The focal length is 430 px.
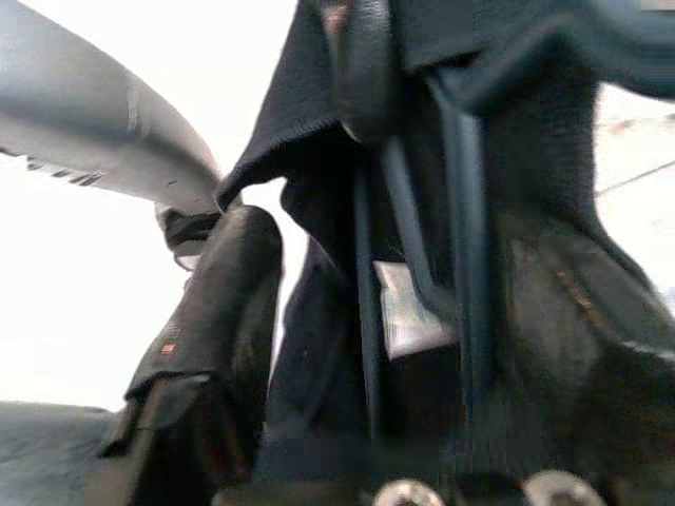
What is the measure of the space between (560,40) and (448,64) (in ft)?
0.077

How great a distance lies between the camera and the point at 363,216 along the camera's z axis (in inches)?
5.39

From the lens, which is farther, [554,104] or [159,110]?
[159,110]

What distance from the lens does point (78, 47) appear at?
8.79 inches

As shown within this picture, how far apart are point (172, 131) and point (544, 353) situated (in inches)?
11.19

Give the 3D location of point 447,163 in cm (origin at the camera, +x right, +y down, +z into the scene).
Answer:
(2.3, -1.7, 8.7)

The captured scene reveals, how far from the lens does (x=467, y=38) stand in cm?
7.8

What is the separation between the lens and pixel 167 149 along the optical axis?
293mm

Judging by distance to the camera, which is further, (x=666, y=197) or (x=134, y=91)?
(x=666, y=197)

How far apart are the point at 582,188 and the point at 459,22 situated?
39 mm

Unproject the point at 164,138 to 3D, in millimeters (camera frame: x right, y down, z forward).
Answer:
(-118, -74, 287)

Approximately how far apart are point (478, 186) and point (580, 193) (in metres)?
0.019

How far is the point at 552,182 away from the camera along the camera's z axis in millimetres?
79

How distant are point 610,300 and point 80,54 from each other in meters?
0.263

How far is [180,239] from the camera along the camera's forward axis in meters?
0.405

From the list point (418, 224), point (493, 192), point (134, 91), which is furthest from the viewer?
point (134, 91)

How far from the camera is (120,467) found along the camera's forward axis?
6.1 centimetres

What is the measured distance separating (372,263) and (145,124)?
0.208m

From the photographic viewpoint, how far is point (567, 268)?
2.61 inches

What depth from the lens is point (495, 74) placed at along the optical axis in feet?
0.241

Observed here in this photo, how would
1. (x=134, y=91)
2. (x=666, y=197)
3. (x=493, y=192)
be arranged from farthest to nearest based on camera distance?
(x=666, y=197) → (x=134, y=91) → (x=493, y=192)

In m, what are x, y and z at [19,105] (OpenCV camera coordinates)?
(-0.162, -0.072, 0.215)
